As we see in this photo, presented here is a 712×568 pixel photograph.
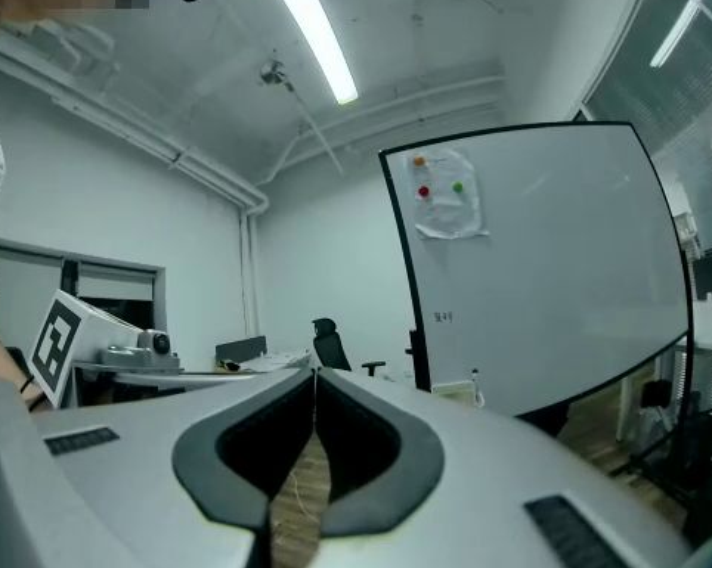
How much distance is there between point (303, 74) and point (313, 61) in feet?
0.619

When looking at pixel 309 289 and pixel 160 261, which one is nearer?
pixel 160 261

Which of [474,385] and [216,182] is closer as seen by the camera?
[474,385]

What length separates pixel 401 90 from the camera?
7.157 ft

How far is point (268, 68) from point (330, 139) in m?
1.703

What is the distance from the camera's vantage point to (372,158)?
8.949 feet

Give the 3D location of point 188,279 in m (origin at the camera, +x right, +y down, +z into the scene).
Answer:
(-1.679, -0.012, 1.871)

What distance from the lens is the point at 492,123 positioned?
2351mm

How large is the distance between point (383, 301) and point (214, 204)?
2.403 metres

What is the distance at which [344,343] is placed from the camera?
2.605 meters

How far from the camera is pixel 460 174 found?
624mm

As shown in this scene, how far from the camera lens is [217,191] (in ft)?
7.336

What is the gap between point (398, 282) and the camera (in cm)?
253.6

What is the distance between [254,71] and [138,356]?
2.678 meters

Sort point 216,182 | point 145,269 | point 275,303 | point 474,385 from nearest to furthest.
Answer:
point 474,385, point 145,269, point 216,182, point 275,303

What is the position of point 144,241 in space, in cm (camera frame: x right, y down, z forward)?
(-185.8, -34.1, 141.9)

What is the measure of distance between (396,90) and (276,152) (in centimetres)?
184.3

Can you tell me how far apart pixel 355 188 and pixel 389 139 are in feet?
2.831

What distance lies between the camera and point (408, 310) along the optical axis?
249.0cm

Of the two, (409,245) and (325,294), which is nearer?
(409,245)

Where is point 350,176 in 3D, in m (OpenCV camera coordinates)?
(-0.041, -1.435, 2.772)

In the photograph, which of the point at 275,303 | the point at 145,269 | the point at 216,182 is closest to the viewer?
the point at 145,269

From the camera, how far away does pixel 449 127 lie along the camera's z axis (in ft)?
8.207
